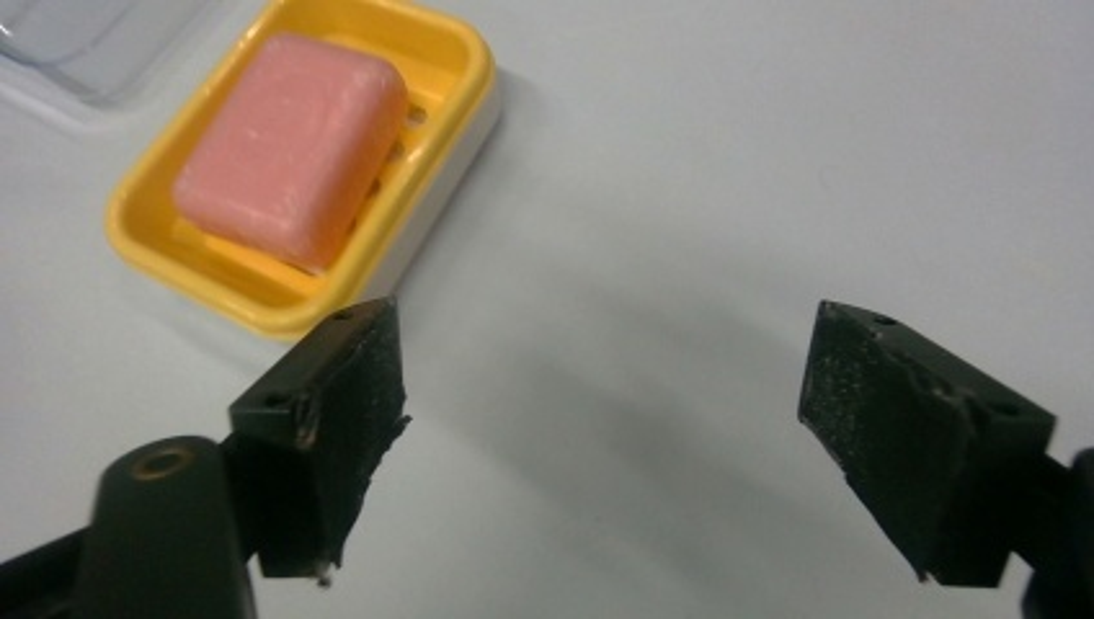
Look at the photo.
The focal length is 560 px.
Query: Teleop here, how wide is the pink soap bar so I can set the jaws? Answer in a sentence.
Result: In reality, the pink soap bar is 5.7 centimeters wide.
